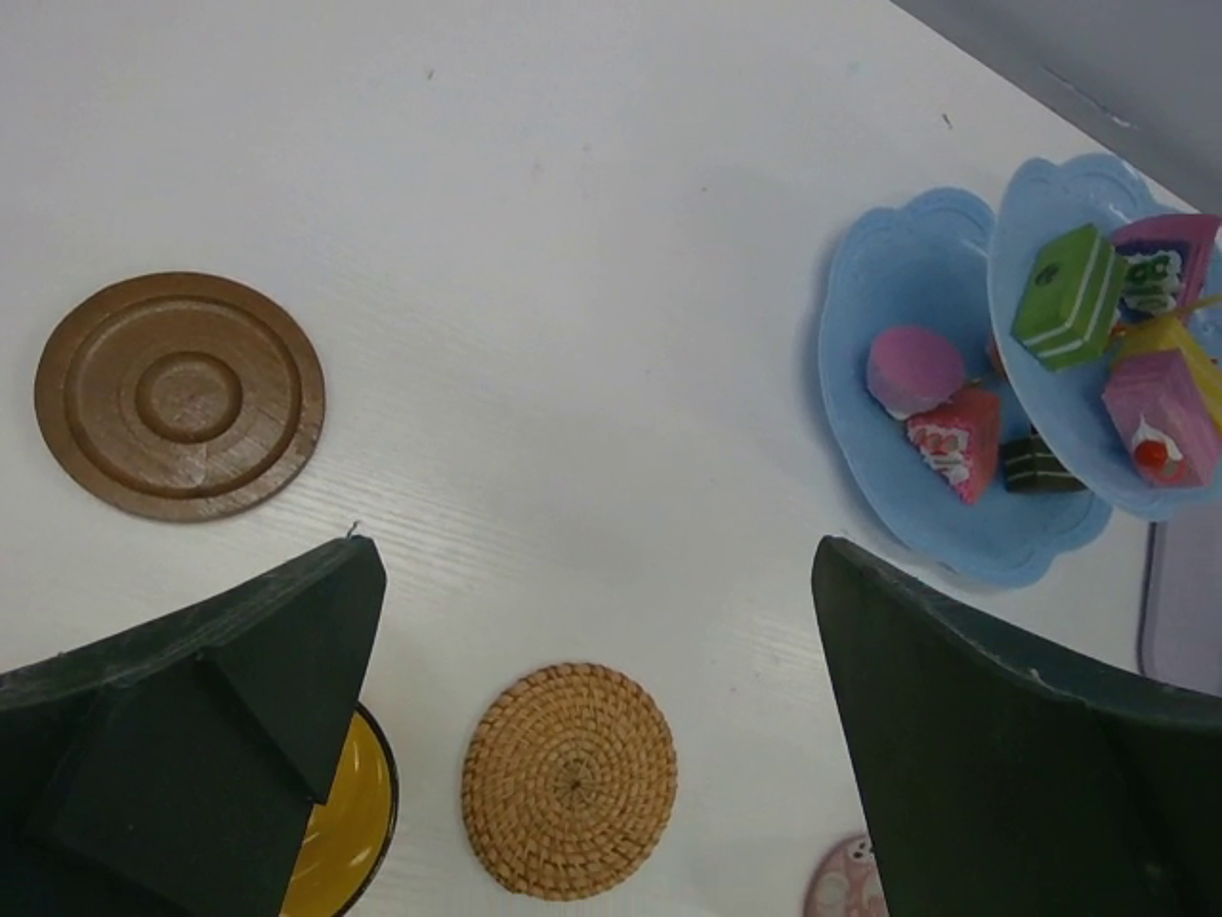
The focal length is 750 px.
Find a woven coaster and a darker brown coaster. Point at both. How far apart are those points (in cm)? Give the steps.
Woven coaster: pixel (569, 772), depth ≈ 35.2 cm
Darker brown coaster: pixel (180, 402), depth ≈ 31.6 cm
Gap across the image ≈ 23.8 cm
Depth gap = 35.2 - 31.6 = 3.6 cm
Total distance = √(gap across the image² + depth gap²) = √(23.8² + 3.6²) = 24.1 cm
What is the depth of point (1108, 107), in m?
0.611
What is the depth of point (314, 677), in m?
0.116
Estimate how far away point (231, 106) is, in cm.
35.4
